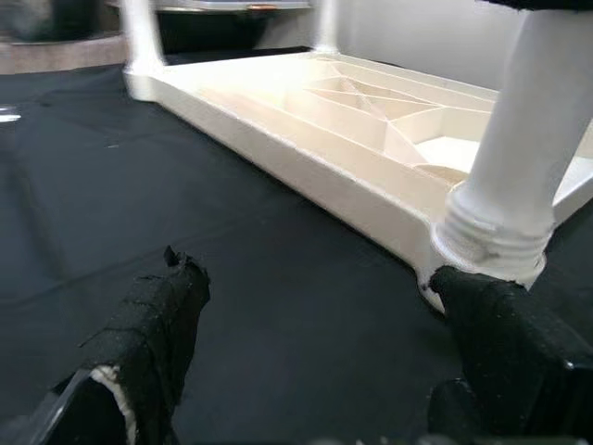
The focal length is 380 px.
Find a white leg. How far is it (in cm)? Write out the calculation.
Pixel: (141, 27)
Edges: (129, 50), (161, 49)
Size in the image = √((161 - 129)² + (50 - 49)²) = 32 px
Physical size ≈ 3.8 cm
Depth = focal length · physical size / size in the image = 380 · 3.8 / 32 = 45.1 cm
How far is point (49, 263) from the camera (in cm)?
20.7
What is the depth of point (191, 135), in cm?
37.4
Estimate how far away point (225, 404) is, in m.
0.144
